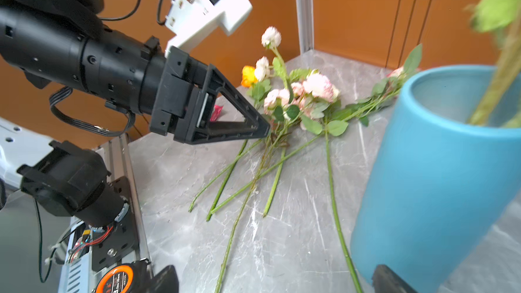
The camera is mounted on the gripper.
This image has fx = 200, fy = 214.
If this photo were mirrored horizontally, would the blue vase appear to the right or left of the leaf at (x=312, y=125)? Left
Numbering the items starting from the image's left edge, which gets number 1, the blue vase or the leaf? The leaf
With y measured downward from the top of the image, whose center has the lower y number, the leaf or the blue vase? The leaf
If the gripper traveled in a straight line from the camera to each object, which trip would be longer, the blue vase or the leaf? The leaf
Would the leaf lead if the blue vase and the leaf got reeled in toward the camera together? No
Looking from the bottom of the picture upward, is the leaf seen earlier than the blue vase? No
